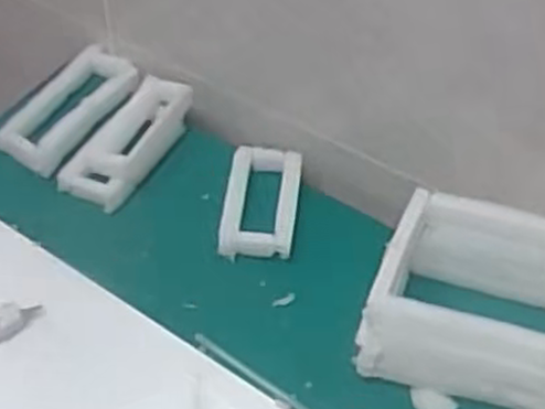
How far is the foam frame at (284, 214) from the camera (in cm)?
102.6
